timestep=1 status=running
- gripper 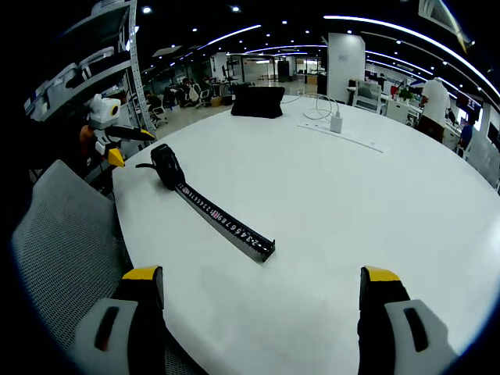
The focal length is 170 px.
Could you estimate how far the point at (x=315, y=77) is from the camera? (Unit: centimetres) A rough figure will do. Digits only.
485
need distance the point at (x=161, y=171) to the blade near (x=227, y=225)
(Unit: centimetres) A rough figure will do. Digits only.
19
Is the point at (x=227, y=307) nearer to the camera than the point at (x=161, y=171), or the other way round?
point at (x=227, y=307)
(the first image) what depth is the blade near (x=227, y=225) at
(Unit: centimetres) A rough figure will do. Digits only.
23
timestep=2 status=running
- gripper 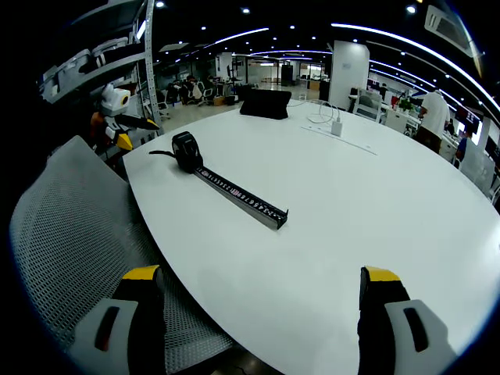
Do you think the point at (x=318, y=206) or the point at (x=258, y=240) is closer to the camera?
point at (x=258, y=240)
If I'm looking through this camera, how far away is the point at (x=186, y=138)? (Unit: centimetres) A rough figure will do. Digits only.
33
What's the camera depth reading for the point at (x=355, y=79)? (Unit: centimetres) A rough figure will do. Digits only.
393
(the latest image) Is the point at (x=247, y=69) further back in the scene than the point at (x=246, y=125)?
Yes
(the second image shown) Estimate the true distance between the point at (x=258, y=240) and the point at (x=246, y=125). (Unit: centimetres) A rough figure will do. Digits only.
50
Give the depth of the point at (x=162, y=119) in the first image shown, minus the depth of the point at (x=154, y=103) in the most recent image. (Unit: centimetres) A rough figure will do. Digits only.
271
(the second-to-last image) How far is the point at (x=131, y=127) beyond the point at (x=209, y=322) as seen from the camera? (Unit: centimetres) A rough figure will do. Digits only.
17
